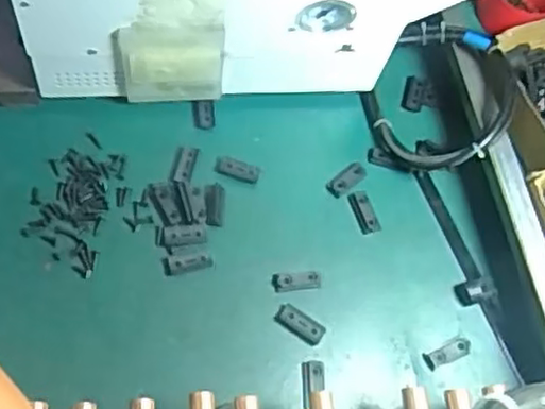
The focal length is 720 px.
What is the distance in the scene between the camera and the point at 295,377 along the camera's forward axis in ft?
1.88

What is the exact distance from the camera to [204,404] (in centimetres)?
49.5

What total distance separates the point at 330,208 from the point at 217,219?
3.90 inches

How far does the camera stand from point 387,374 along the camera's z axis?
58.8 cm

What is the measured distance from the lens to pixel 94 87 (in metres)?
0.61

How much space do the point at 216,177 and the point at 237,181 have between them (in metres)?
0.02

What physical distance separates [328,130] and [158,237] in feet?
0.60

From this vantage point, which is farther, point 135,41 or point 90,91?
point 90,91

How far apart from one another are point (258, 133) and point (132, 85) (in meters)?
0.12

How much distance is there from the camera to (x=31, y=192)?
0.60 m

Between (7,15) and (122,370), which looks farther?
(7,15)

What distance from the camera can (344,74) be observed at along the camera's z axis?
0.63 meters

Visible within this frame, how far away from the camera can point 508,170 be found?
61.5 centimetres

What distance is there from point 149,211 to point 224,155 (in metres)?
0.08

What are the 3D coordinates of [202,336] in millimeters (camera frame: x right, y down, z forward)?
(-56, 100, 574)

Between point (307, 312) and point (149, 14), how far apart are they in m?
0.27

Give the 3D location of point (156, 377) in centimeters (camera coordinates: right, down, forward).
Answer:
(-8.9, 12.8, 55.7)

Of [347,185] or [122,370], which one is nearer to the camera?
[122,370]

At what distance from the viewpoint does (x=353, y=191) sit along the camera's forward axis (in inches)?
25.01

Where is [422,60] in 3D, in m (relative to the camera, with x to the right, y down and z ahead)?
(0.135, -0.133, 0.661)

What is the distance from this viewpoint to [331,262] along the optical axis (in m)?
0.61
